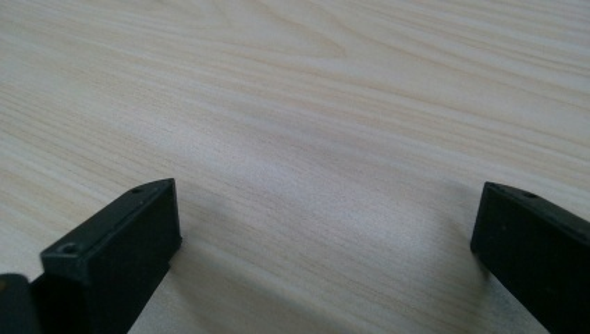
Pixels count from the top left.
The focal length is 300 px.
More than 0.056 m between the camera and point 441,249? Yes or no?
Yes.

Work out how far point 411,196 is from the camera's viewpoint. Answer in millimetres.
107 mm.

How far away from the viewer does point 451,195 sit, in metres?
0.11 m.

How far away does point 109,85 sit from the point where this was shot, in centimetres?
13 cm.

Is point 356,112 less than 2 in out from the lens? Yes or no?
No.

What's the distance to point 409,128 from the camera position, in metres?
0.12 m.

